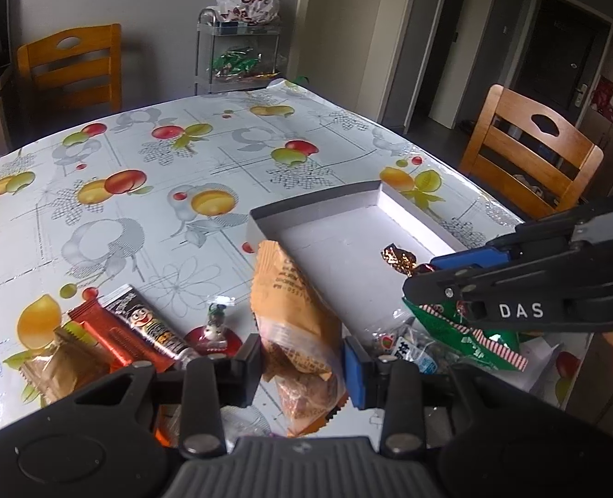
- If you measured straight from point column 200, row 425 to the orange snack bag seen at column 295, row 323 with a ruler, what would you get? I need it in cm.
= 7.5
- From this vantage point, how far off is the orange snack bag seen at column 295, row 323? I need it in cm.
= 13.6
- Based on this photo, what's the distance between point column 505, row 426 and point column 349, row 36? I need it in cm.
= 246.1
